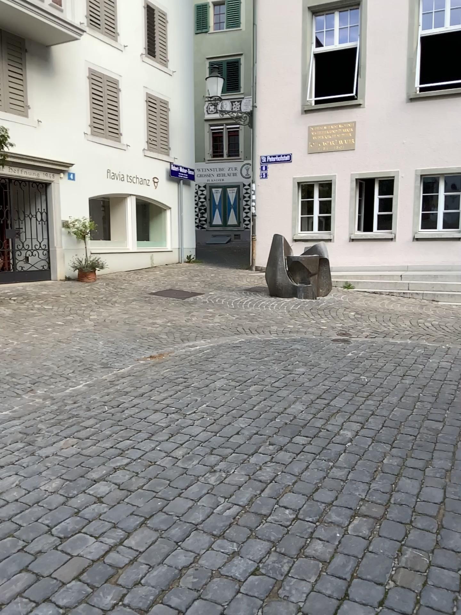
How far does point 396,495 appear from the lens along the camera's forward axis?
2.70 m

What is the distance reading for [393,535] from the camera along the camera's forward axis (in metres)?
2.35

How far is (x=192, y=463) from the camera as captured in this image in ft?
10.0

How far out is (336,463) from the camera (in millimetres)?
3053

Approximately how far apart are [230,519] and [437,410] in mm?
2169

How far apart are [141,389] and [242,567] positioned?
251 centimetres

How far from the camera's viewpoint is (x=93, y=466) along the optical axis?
3.03m

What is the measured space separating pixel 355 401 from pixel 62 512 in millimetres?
2482

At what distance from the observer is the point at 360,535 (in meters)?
2.35

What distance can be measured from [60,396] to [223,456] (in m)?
1.79

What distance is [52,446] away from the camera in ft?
10.8

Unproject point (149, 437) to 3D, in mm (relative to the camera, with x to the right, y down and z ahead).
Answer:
(-558, 887, 3445)

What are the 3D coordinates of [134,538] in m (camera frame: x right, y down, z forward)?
(-0.44, 1.05, 2.31)

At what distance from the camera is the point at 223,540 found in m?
2.30

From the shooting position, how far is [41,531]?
238 cm

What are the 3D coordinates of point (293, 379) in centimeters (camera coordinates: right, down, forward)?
(57, 69, 476)
